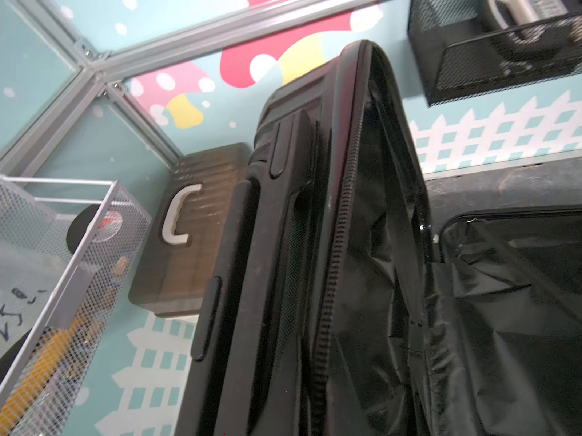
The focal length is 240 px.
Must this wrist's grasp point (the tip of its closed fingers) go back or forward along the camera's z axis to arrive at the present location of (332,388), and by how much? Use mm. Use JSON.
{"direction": "back", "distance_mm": 28}

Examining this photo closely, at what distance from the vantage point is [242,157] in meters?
0.556

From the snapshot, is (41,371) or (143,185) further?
(143,185)

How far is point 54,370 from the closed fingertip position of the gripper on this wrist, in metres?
0.290

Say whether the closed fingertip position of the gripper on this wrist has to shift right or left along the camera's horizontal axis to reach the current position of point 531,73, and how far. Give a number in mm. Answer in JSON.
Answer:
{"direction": "right", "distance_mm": 284}

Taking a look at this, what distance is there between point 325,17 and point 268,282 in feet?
1.494

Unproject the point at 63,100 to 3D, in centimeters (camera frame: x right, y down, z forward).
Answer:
(-36.2, -17.6, 41.5)

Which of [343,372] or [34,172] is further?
[34,172]

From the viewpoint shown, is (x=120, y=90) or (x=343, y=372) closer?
(x=343, y=372)

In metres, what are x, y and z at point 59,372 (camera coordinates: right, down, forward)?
(-0.221, 0.139, 0.255)

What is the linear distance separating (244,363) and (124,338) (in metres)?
0.502

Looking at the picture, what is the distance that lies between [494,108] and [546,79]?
9.92 inches

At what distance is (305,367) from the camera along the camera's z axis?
73 mm

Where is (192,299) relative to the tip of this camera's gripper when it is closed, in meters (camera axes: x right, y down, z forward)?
(-0.166, 0.077, 0.320)

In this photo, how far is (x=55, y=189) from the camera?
1.178 feet

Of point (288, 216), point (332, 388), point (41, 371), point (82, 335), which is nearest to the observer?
point (332, 388)

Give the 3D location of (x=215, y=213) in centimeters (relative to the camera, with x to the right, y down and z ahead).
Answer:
(-14.3, -0.9, 48.0)

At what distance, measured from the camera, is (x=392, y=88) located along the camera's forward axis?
14.7 cm

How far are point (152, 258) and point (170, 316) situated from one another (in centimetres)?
10.9

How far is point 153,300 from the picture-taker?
1.414 feet

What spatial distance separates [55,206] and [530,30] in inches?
25.15

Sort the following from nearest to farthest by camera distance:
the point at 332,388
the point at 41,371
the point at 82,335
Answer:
the point at 332,388, the point at 41,371, the point at 82,335

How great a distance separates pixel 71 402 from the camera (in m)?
0.264

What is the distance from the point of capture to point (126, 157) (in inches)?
20.45

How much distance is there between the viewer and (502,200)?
522 millimetres

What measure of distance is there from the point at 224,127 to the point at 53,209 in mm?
325

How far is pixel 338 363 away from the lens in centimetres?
7.6
